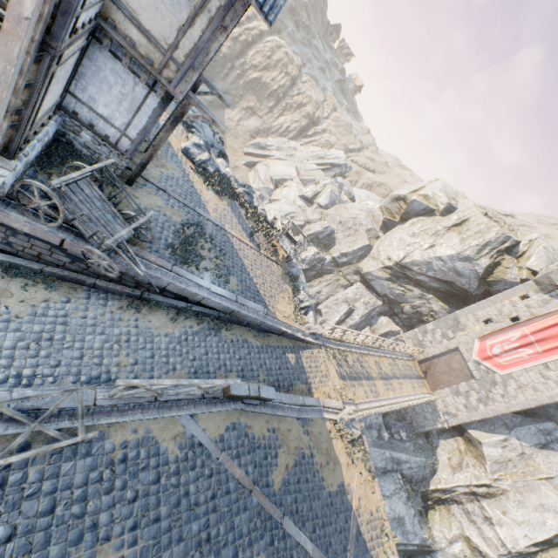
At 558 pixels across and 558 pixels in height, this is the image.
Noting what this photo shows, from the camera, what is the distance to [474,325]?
25.9m

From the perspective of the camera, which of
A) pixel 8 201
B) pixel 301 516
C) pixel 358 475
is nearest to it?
pixel 8 201

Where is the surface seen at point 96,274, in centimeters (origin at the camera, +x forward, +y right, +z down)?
(917, -600, -16)

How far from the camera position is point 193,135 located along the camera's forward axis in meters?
15.8

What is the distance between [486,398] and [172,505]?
2744 cm

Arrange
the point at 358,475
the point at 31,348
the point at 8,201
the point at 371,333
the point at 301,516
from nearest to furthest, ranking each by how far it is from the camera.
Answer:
1. the point at 8,201
2. the point at 31,348
3. the point at 301,516
4. the point at 358,475
5. the point at 371,333

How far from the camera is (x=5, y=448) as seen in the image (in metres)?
4.95

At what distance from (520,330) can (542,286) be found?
4.10 m

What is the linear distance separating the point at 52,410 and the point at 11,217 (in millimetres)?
4854

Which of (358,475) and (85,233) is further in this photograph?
(358,475)

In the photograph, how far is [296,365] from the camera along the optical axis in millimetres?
13328

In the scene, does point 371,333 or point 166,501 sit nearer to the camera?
point 166,501

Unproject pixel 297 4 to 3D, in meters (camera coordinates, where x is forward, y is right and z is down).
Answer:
(66.50, 4.47, -65.36)

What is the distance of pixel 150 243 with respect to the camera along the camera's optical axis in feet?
32.2

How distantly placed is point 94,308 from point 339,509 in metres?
11.2

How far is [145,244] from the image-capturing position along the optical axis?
9.61 meters

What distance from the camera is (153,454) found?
261 inches

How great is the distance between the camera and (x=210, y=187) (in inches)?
582

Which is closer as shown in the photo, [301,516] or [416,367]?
[301,516]

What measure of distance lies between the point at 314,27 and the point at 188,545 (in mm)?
107339

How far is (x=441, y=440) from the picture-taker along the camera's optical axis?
2541cm

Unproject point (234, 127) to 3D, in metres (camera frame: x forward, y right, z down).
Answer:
(43.12, -6.81, -23.38)

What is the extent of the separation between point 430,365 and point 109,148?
3042 cm
